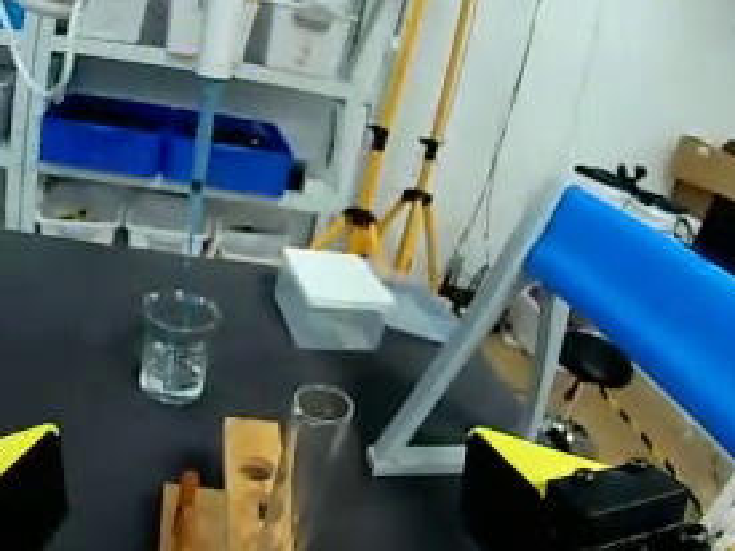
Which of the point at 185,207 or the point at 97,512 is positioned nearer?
the point at 97,512

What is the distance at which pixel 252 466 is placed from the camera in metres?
0.314

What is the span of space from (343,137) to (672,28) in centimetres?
208.4

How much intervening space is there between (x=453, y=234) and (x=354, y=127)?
31.04 inches

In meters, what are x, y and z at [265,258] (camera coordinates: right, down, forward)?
(-0.402, -0.069, 2.211)

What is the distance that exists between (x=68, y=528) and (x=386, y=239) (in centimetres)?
236.5

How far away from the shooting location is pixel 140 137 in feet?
5.443

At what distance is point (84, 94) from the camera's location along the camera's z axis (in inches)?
79.76

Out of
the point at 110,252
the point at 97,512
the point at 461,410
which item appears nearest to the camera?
the point at 97,512

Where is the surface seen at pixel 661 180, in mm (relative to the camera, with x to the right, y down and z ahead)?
(1802, -529, 3053)

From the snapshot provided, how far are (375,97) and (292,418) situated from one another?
1830mm

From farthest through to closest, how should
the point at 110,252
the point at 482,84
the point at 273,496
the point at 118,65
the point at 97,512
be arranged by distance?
the point at 482,84, the point at 118,65, the point at 110,252, the point at 97,512, the point at 273,496

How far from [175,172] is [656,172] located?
2.701 meters

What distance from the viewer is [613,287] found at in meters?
0.321

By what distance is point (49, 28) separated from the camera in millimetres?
1459

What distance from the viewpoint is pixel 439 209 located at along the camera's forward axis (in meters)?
2.712

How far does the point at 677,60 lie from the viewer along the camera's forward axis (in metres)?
2.764

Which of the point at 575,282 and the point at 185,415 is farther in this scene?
the point at 185,415

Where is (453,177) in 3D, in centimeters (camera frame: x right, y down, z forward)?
(41.6, -45.9, 266.0)

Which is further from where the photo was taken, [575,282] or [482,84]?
[482,84]

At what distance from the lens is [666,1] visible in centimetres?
260.1

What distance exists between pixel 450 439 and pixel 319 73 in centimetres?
153.9

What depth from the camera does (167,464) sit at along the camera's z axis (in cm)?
39.8
